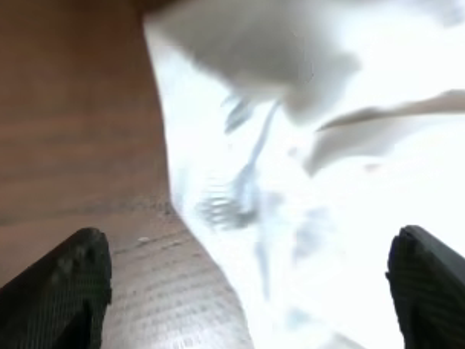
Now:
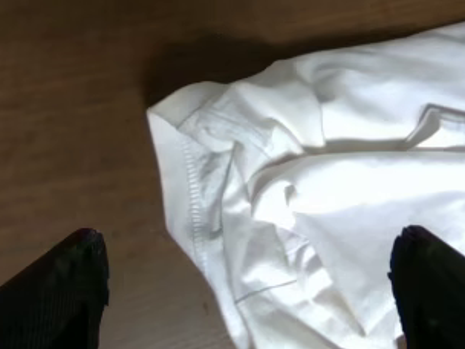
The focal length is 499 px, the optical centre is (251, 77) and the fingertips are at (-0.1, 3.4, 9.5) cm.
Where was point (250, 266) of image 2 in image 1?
[295, 265]
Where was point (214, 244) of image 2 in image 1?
[245, 234]
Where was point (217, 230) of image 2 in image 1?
[249, 212]
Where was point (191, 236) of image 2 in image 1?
[210, 221]
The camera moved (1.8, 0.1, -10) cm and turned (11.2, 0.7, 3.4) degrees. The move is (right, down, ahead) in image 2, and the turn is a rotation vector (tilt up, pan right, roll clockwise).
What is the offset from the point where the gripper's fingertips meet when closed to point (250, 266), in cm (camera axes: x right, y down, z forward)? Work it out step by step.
Match in image 1: (295, 265)
Lens distortion: small
Corrected for the turn = (295, 265) rotated by (-11.2, -0.7, -3.4) degrees = (308, 383)
Disparity in y = 383 - 266 = 117 px
Pixels from centre = 383 - 77 = 306 px
Depth = (focal length × move down - pixels from centre × move ahead) / disparity = (499 × 0.1 - 306 × (-10)) / 117 = (49.9 - (-3060)) / 117 = 3109.9 / 117 = 26.6 cm
Right of the camera = (x - centre x) × depth / focal length = (250 - 251) × 26.6 / 499 = -0.1 cm
Down from the camera = (y - centre y) × depth / focal length = (266 - 77) × 26.6 / 499 = 10.1 cm
From the fingertips = (right, down, depth) - fingertips = (-0.1, 10.1, 26.6) - (-0.1, 3.4, 9.5) = (0.0, 6.7, 17.1) cm
Would closing now pinch that exact spot? no
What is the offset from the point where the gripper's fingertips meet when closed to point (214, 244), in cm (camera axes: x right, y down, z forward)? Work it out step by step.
Match in image 1: (245, 234)
Lens distortion: small
Corrected for the turn = (245, 234) rotated by (-11.2, -0.7, -3.4) degrees = (251, 350)
Disparity in y = 350 - 244 = 106 px
Pixels from centre = 350 - 77 = 273 px
Depth = (focal length × move down - pixels from centre × move ahead) / disparity = (499 × 0.1 - 273 × (-10)) / 106 = (49.9 - (-2730)) / 106 = 2779.9 / 106 = 26.2 cm
Right of the camera = (x - centre x) × depth / focal length = (214 - 251) × 26.2 / 499 = -1.9 cm
Down from the camera = (y - centre y) × depth / focal length = (244 - 77) × 26.2 / 499 = 8.8 cm
From the fingertips = (right, down, depth) - fingertips = (-1.9, 8.8, 26.2) - (-0.1, 3.4, 9.5) = (-1.8, 5.4, 16.7) cm
Would closing now pinch that exact spot? no
